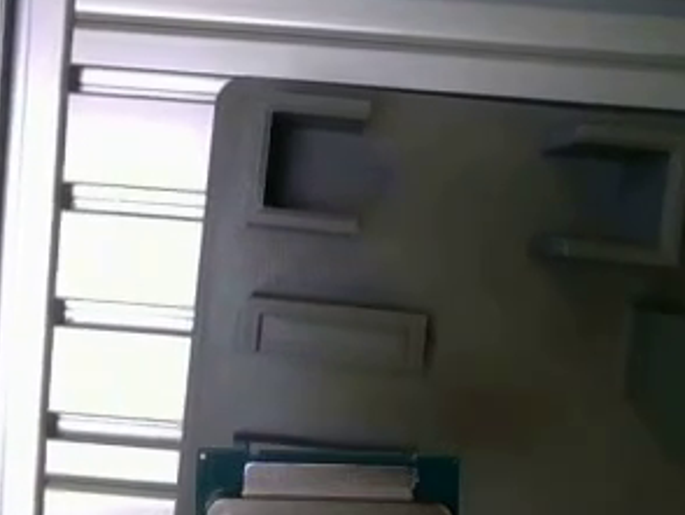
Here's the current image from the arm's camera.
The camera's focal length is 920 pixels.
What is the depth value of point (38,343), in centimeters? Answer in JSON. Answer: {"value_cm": 30.7}
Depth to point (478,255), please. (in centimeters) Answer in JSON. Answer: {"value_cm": 30.9}
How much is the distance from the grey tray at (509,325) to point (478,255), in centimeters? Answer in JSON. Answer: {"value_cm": 2.5}
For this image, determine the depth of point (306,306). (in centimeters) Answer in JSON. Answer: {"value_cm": 29.4}
